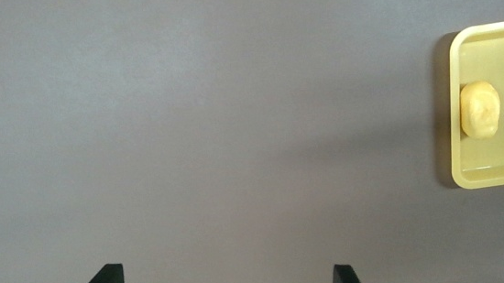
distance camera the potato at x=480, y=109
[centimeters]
Roughly 54.5 cm.
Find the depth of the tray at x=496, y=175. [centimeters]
Roughly 58.6 cm.
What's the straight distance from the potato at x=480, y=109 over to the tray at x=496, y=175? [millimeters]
Roughly 124 mm.
